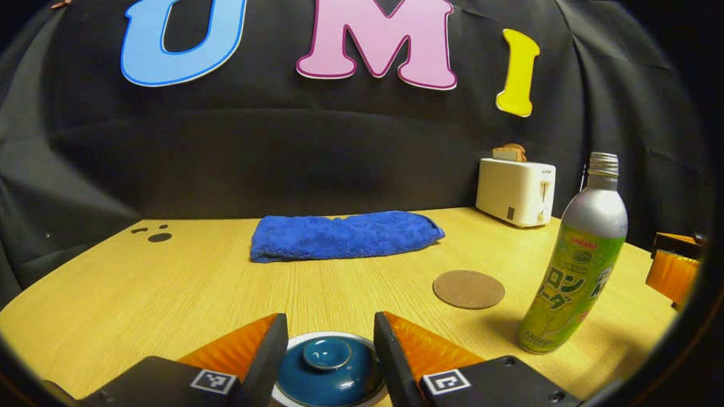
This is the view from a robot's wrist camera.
Q: Which sits in front relative to the camera, pixel (x=486, y=345) or pixel (x=296, y=132)?
A: Pixel (x=486, y=345).
Q: Which sits in front relative to the camera, pixel (x=140, y=281) or pixel (x=535, y=211)?
A: Pixel (x=140, y=281).
Q: Which sits in front relative to the camera, pixel (x=442, y=349) or pixel (x=140, y=266)?
A: Pixel (x=442, y=349).
Q: camera to pixel (x=512, y=195) distance pls
A: 51.8 cm.
Q: I want to know how far pixel (x=442, y=349) is from pixel (x=486, y=345).
A: 14.3 cm.
Q: Judging from the image, how far is pixel (x=140, y=266) from pixel (x=535, y=211)?
A: 78.8 cm.
